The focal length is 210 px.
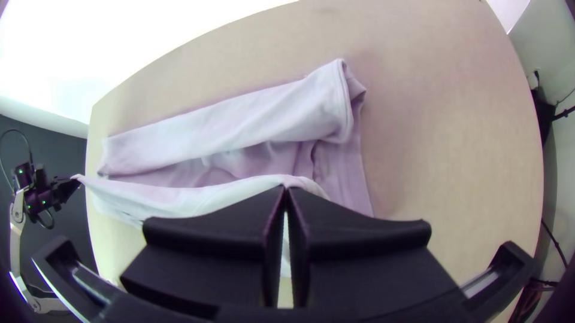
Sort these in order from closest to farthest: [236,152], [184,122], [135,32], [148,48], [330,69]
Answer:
[330,69]
[236,152]
[184,122]
[135,32]
[148,48]

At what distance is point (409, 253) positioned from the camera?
0.036 meters

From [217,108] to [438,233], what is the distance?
306 millimetres

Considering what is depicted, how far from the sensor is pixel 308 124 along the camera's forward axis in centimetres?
20.0

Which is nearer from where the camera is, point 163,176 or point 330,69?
point 330,69

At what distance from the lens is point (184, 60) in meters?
0.337

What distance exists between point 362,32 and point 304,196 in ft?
0.777

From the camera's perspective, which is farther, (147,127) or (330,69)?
(147,127)

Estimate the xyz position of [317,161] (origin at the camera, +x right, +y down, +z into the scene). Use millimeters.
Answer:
(32, 26, 210)

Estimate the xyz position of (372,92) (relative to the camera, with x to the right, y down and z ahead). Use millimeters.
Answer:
(97, -50, 215)

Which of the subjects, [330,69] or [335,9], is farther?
[335,9]

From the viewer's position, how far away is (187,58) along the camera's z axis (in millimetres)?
335

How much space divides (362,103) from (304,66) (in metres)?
0.087

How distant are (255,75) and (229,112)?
0.066m

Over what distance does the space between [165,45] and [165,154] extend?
10.25 inches

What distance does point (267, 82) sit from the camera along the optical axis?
0.864ft

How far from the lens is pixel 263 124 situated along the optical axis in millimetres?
220

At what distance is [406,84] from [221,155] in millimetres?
237

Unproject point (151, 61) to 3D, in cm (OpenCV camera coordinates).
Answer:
(-32.4, -18.0, 39.4)

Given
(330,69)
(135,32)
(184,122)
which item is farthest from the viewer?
(135,32)

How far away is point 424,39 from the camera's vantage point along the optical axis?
200 millimetres

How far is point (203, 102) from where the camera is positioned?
29.6 centimetres

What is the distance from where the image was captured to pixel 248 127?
22.6 cm
